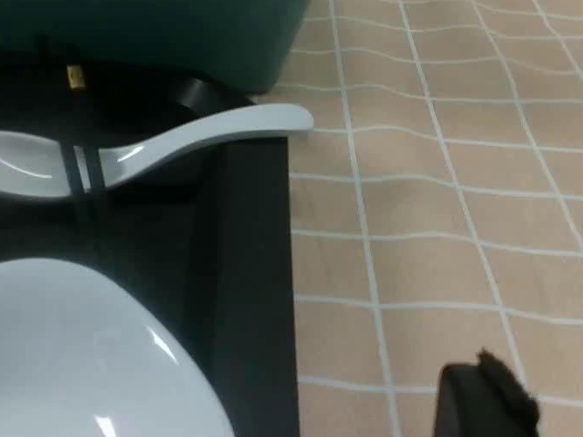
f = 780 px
Could you estimate how far point [20, 19] is from the camera? Spell it out.
Forty centimetres.
Depth to point [567, 211], please. Spell it out.
Forty centimetres.
how far away is point [519, 69] from the camera in this shot
Spell it out.
Fifty-one centimetres.
From where this photo was taken, how far away is point [434, 118]? Spell it out.
Forty-five centimetres.
I need to know: is point [415, 281] over 20 centimetres from the camera?
Yes.
